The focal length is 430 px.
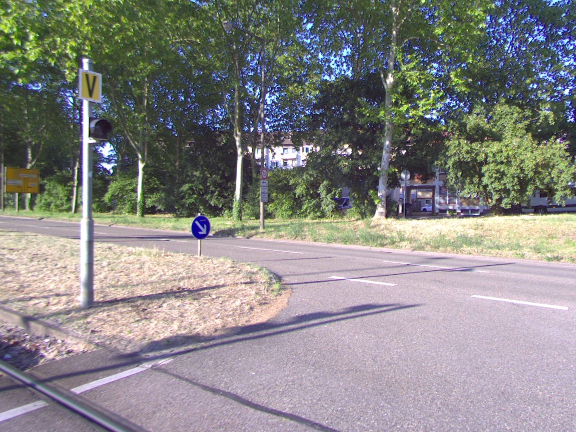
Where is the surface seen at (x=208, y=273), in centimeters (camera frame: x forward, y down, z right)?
(828, 106, -152)

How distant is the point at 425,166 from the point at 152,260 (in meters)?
22.4

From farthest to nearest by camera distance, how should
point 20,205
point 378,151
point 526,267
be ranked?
point 20,205 > point 378,151 > point 526,267

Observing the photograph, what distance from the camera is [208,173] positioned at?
37.9 metres

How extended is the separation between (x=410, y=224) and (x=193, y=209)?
2393 centimetres

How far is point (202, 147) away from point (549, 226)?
31.4 metres

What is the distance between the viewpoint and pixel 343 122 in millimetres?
31831

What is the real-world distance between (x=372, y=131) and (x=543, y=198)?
45.7 ft

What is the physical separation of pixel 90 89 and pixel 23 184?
44.6 meters

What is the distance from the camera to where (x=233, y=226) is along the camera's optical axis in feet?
77.2

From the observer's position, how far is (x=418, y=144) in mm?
27354

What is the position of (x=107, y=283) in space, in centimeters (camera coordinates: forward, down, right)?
(746, 110, -307)

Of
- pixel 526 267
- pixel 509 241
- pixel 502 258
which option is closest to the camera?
pixel 526 267

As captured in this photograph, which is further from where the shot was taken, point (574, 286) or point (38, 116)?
point (38, 116)

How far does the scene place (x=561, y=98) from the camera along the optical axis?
28423mm

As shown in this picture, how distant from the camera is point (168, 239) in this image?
18.4m

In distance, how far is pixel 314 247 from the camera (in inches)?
639

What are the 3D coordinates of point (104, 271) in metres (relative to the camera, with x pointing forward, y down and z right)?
(8.61, 1.04, -3.59)

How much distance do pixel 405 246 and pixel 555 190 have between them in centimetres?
1389

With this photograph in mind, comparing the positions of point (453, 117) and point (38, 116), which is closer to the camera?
point (453, 117)

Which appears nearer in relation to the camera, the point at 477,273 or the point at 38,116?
the point at 477,273

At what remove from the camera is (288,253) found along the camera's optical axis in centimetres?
1367

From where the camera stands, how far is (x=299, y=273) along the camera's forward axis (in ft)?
31.0
